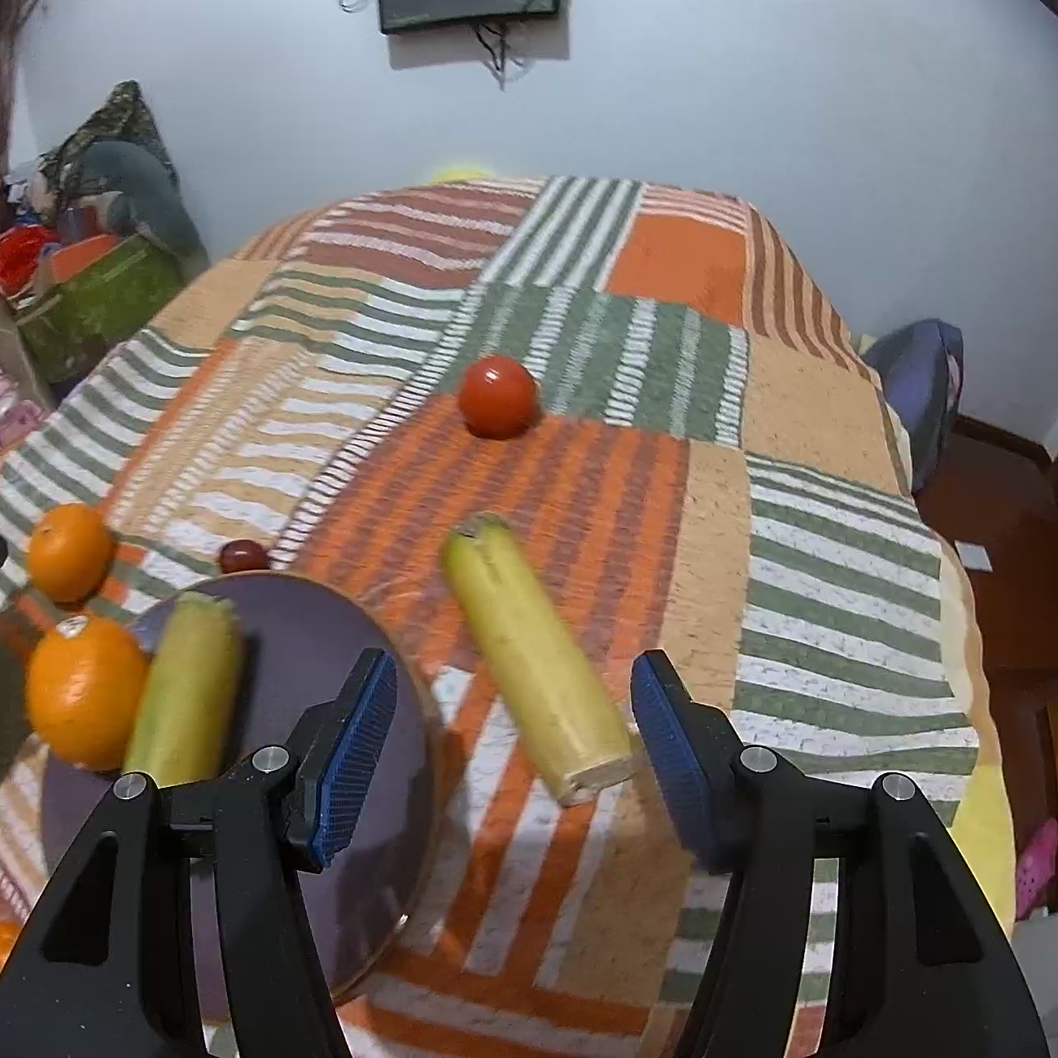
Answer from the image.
Which way, right or left in the image, would the small dark red fruit @ <240, 556> be shoved if the tomato @ <496, 397> were pushed straight into it?
Left
Discarding the one that sits higher in the picture, which of the tomato @ <496, 397> or the small dark red fruit @ <240, 556> is kept?
The small dark red fruit
Cutting the print down the middle and keeping only the left piece, would you still have most of the plate @ <330, 651>?
Yes
Would a coin placed midway between the tomato @ <496, 397> and the small dark red fruit @ <240, 556> be on the right of the small dark red fruit @ <240, 556> in the photo?
Yes
With col = 1 - int(2 * x / width), which index would the plate @ <330, 651> get, column 1 or column 0?
Column 1
